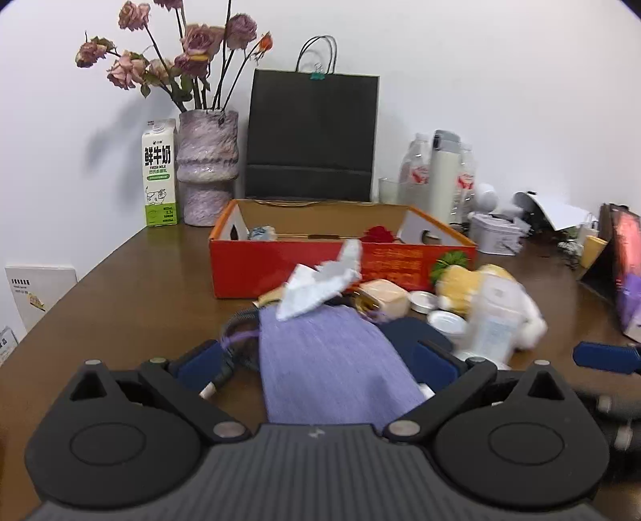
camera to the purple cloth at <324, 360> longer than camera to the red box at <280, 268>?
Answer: No.
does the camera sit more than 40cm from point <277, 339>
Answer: No.
